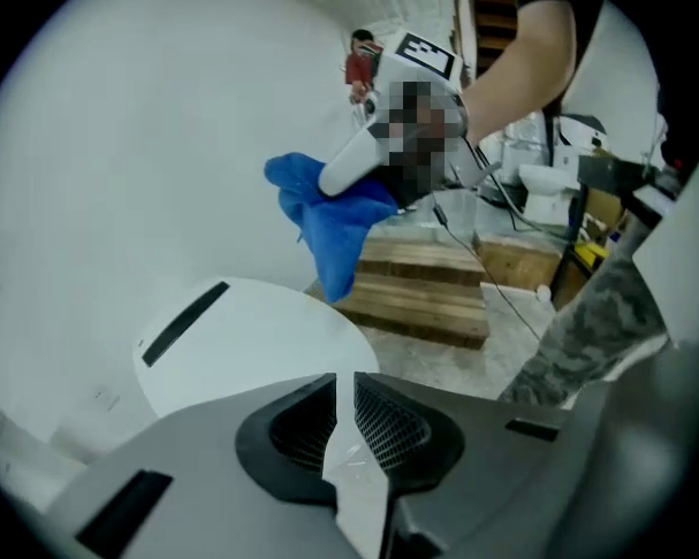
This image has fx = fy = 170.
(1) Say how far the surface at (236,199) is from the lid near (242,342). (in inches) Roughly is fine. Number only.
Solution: 25
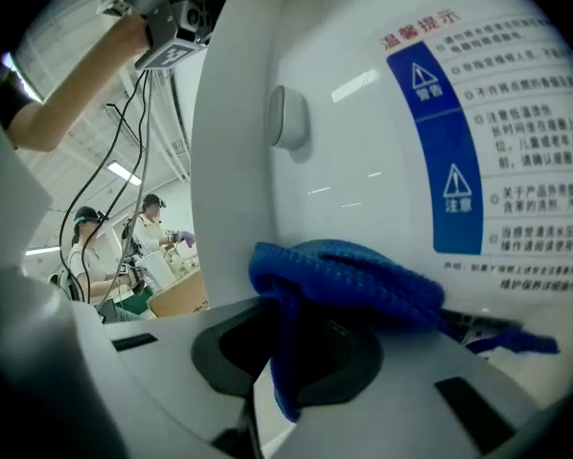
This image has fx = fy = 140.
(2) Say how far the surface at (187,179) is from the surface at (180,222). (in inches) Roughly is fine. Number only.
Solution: 51
